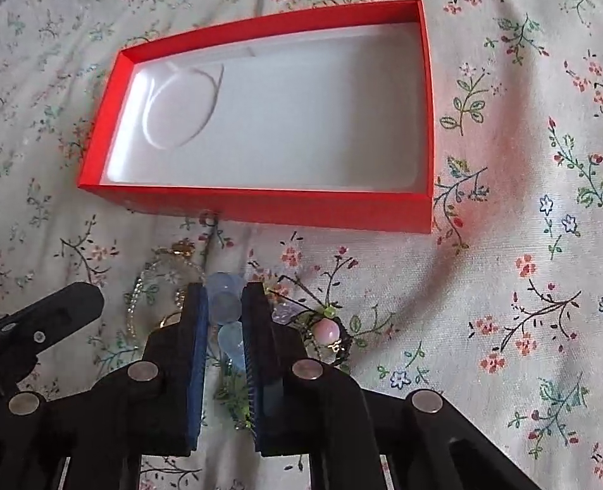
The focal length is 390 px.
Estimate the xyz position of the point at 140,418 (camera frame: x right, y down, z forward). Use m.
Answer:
(-0.029, 0.035, 0.066)

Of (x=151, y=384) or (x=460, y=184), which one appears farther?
(x=460, y=184)

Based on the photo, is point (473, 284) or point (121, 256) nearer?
point (473, 284)

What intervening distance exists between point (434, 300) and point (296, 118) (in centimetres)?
10.4

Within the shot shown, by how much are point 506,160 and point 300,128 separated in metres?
0.106

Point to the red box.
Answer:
(276,206)

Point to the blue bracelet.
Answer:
(224,307)

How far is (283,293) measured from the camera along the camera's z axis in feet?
0.636

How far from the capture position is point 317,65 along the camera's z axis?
0.172 m

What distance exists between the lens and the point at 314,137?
0.549 ft

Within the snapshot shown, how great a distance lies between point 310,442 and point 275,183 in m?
0.121

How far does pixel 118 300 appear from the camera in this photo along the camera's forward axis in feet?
0.744

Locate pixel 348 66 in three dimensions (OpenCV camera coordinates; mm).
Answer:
(24, -81, 166)

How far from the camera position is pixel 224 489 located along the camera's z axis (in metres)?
0.172

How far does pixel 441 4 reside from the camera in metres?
0.203

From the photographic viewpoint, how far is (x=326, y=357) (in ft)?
0.581

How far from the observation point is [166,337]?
8.9 centimetres

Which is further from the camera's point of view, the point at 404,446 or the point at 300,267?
the point at 300,267

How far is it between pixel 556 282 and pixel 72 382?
28.9cm
